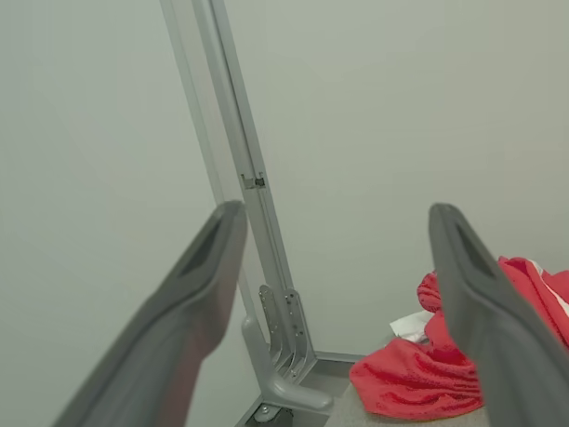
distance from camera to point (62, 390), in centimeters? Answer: 61.0 centimeters.
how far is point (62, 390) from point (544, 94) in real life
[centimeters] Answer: 78.2 centimeters.
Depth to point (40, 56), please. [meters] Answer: 0.591 meters.
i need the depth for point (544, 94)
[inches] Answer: 25.0 inches.
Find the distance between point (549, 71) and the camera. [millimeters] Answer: 620 millimeters.
